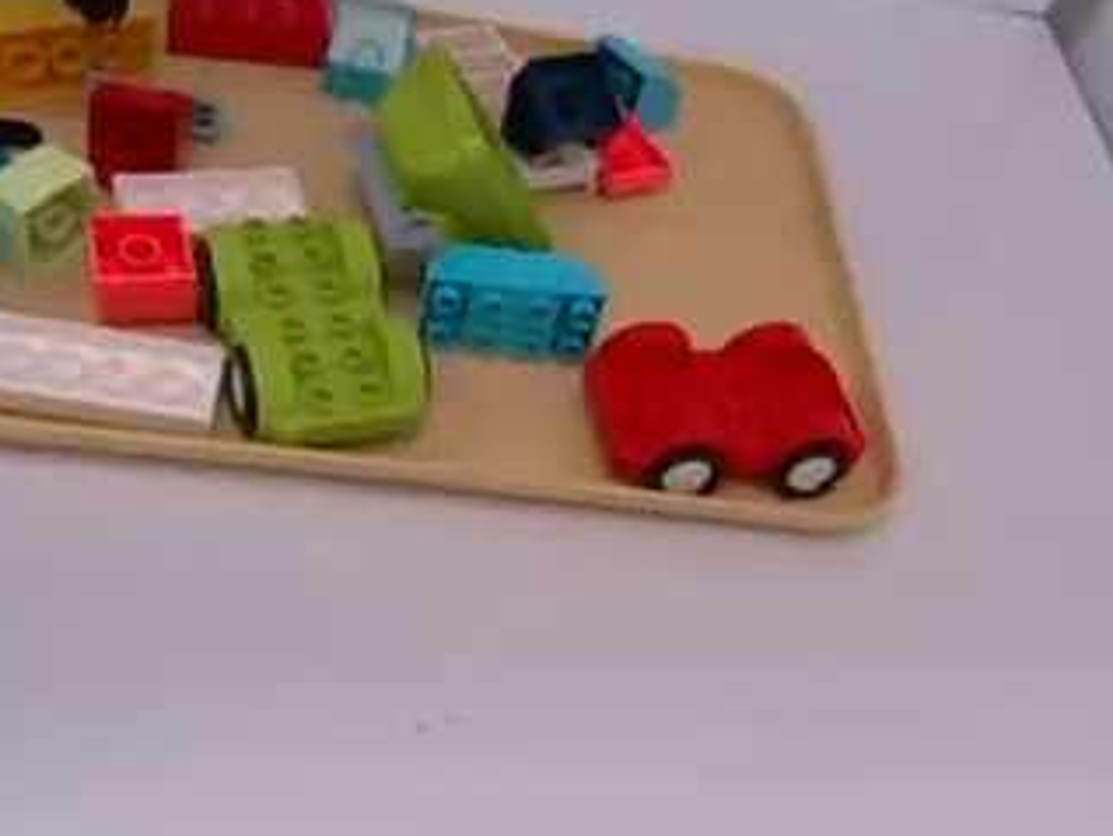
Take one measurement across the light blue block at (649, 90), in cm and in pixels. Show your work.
Real span ≈ 4.6 cm
Edge pixels: (599, 41), (676, 117)
Apparent span = √((676 − 599)² + (117 − 41)²) = 108 px
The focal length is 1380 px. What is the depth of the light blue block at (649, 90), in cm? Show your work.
Distance = focal length × real span ÷ apparent span = 1380 × 4.6 ÷ 108 = 58.8 cm
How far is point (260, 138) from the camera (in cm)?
53.1
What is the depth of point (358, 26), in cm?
55.2
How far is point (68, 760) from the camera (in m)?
0.368
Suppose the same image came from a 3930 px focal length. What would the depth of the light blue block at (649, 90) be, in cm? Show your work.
Distance = focal length × real span ÷ apparent span = 3930 × 4.6 ÷ 108 = 167.4 cm
